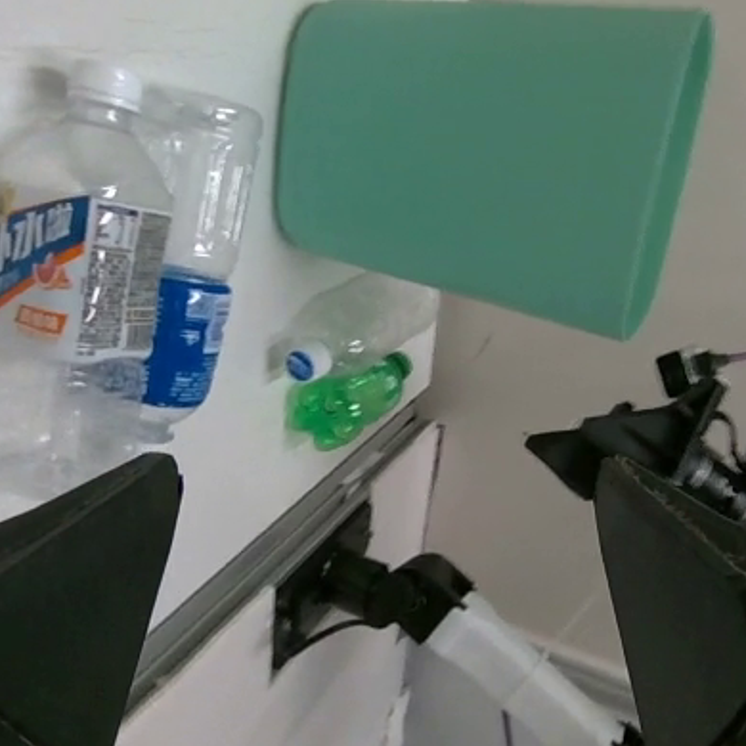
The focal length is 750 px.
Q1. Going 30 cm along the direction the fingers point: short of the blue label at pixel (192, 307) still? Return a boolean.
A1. false

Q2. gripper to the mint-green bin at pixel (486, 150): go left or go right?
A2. right

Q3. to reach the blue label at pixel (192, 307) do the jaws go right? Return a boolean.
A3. false

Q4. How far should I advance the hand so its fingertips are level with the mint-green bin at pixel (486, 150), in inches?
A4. 12.9

